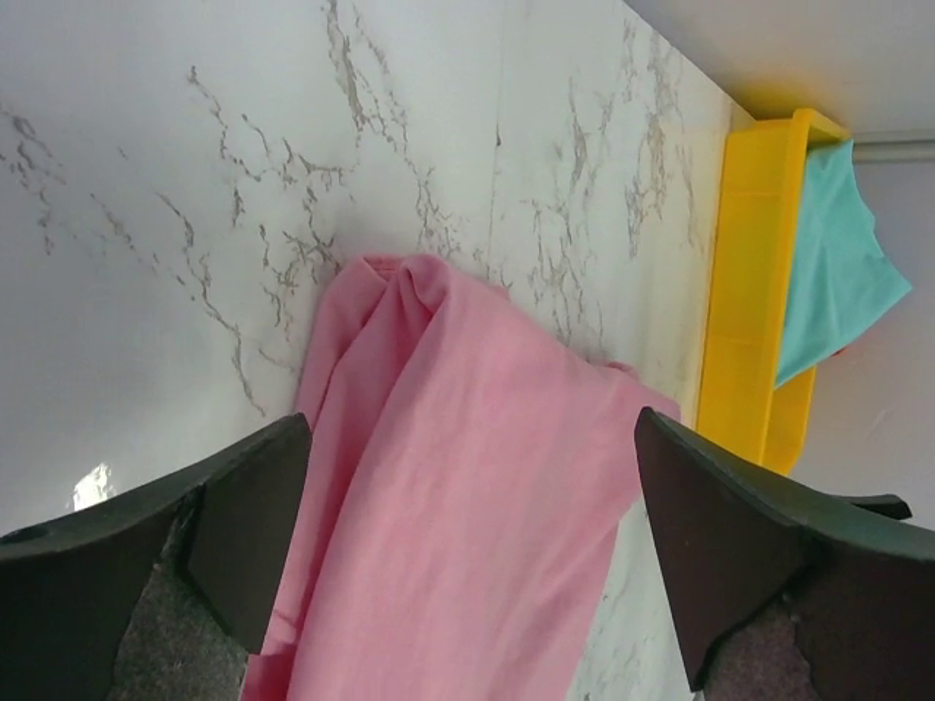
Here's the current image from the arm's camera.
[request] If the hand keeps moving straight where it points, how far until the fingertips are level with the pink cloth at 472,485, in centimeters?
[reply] 2.2 centimeters.
